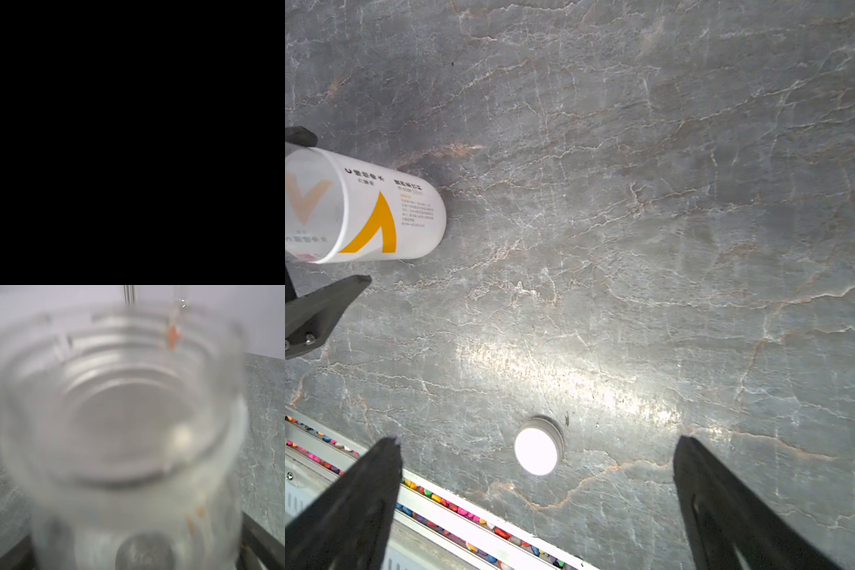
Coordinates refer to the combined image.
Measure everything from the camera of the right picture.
Question: If the end effector travels 6 centimetres straight along where it's pointed, does it stop short of the orange-marked label at column 366, row 217? Return a boolean.
Answer: true

Question: Based on the wrist camera, what up or down move of the end effector aligns it with the orange-marked label at column 366, row 217? Use cm. A rough figure will do. Don't use digits.
Answer: up by three centimetres

Question: is the gripper right of the orange-marked label at column 366, row 217
Return a boolean.
Answer: true

Question: camera to the cap at column 537, row 448 distance pls
Use cm. A rough figure will do. Don't use digits.
Answer: twenty-six centimetres

